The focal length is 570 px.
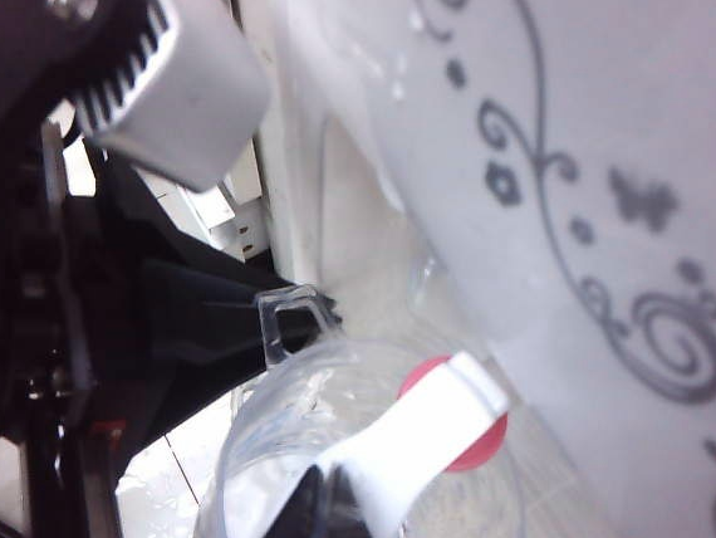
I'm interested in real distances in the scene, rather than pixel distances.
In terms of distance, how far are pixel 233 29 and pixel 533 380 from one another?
0.232 ft

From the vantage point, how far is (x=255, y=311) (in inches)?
6.61

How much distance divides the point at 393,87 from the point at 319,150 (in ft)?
0.169

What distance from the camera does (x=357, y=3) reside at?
8.3 cm

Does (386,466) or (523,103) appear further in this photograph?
(386,466)

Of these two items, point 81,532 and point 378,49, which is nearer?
point 378,49

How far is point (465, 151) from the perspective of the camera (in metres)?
0.076

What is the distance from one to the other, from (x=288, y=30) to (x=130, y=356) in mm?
76

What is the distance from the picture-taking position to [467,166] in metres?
0.077

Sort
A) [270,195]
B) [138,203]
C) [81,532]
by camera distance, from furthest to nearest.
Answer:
[270,195]
[138,203]
[81,532]

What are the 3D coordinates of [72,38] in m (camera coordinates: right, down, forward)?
(-0.038, -0.030, 0.076)

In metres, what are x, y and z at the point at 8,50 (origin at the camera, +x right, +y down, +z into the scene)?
(-0.049, -0.030, 0.080)

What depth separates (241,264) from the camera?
17.8 cm

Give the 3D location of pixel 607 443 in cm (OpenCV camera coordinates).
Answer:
(3.4, 2.4, 7.7)

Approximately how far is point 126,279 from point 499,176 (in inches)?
4.16

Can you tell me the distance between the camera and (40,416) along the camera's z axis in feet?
0.391

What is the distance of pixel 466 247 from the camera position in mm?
87

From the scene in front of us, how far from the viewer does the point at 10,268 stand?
12.8cm

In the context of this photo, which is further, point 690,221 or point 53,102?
point 53,102

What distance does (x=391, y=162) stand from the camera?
96 millimetres

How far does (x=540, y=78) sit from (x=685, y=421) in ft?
0.132

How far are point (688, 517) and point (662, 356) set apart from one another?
0.024 metres

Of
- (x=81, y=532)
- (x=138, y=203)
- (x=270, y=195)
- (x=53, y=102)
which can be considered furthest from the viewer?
(x=270, y=195)
